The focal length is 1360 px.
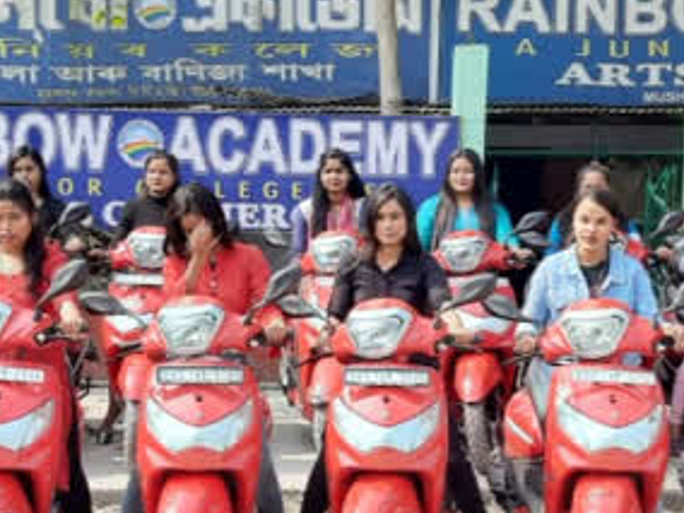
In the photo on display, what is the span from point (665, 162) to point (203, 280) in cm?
784

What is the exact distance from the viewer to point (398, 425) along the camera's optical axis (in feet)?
14.6

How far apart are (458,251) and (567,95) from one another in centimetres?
553

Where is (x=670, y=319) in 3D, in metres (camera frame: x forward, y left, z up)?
(4.87, -1.19, -0.23)

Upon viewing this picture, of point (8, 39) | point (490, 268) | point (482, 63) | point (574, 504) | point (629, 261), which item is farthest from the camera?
point (8, 39)

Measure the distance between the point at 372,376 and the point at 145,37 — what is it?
7124mm

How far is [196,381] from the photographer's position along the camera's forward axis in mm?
4533

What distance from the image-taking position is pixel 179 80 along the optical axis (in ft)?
36.7

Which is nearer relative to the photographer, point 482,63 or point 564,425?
point 564,425

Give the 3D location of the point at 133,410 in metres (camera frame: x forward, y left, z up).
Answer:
(5.77, 0.89, -0.66)

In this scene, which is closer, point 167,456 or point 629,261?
point 167,456

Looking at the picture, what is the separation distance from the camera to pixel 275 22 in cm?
1118

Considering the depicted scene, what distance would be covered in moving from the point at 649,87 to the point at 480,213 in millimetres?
5237

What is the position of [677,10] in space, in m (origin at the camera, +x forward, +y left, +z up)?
(11.42, -2.82, 2.06)

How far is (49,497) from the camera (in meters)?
4.68

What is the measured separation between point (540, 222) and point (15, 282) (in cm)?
241

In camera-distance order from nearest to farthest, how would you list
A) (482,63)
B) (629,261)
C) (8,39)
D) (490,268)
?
1. (629,261)
2. (490,268)
3. (482,63)
4. (8,39)

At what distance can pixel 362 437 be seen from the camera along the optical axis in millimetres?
4441

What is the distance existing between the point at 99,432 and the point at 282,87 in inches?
172

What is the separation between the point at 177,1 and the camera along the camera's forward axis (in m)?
11.1

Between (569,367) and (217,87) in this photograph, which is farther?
(217,87)

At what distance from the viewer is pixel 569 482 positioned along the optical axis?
14.8 feet

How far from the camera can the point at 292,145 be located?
9008 millimetres
